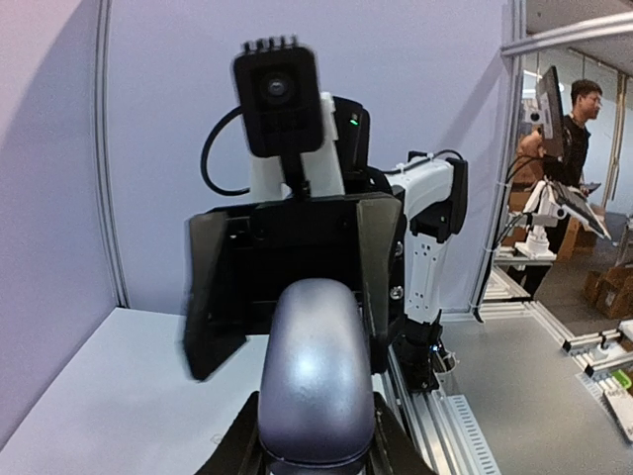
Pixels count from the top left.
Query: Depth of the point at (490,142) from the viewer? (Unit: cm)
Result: 75.3
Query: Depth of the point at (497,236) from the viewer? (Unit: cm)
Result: 83.0
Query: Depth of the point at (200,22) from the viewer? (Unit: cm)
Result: 64.0
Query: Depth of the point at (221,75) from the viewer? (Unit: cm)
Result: 68.7
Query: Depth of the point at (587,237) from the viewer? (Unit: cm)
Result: 336.4
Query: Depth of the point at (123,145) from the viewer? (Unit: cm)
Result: 72.9
